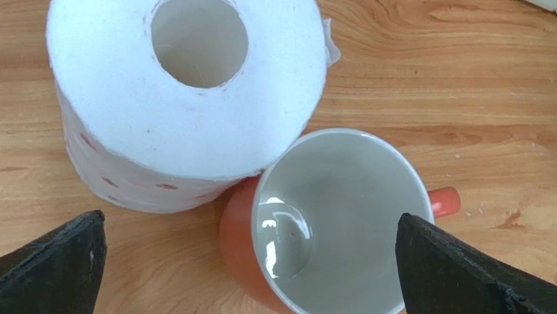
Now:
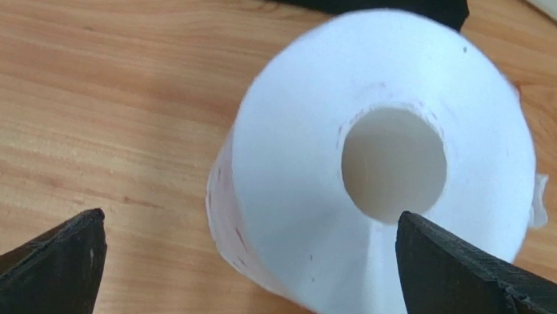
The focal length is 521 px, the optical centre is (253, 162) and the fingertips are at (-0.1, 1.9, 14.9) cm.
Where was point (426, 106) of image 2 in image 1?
out of view
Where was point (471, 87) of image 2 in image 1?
out of view
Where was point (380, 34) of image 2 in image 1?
out of view
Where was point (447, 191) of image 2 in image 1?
[252, 49]
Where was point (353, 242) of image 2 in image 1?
[184, 109]
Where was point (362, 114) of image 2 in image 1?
[161, 3]
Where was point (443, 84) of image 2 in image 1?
out of view
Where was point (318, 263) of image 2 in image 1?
[157, 135]
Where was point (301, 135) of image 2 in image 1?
[109, 31]
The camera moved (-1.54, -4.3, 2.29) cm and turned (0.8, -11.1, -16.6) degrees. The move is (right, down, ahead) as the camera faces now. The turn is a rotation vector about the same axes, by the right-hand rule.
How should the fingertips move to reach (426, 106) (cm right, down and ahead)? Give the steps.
Same point in image 1: out of view, so can't triangulate
Estimated depth ~ 17.7 cm
Right of the camera = (x - centre x) * depth / focal length = (426 - 253) * 17.7 / 521 = 5.9 cm
Down from the camera = (y - centre y) * depth / focal length = (106 - 162) * 17.7 / 521 = -1.9 cm
From the fingertips = (right, down, depth) - fingertips = (5.9, -1.9, 17.7) - (-0.1, 1.9, 14.9) = (6.0, -3.8, 2.8) cm
Would closing now pinch that exact spot? no
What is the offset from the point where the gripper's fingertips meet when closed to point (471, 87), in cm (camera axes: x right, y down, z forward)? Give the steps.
Same point in image 1: out of view, so can't triangulate
Estimated depth ~ 18.1 cm
Right of the camera = (x - centre x) * depth / focal length = (471 - 253) * 18.1 / 521 = 7.6 cm
Down from the camera = (y - centre y) * depth / focal length = (87 - 162) * 18.1 / 521 = -2.6 cm
From the fingertips = (right, down, depth) - fingertips = (7.6, -2.6, 18.1) - (-0.1, 1.9, 14.9) = (7.7, -4.5, 3.2) cm
Would closing now pinch that exact spot? no
